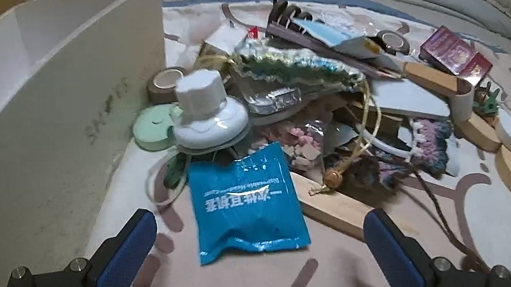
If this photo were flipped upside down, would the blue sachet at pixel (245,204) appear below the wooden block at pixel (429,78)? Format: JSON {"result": "no"}
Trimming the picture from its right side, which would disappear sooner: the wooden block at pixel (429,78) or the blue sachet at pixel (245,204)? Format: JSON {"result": "the wooden block"}
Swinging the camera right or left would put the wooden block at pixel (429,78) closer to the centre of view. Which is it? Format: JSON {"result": "right"}
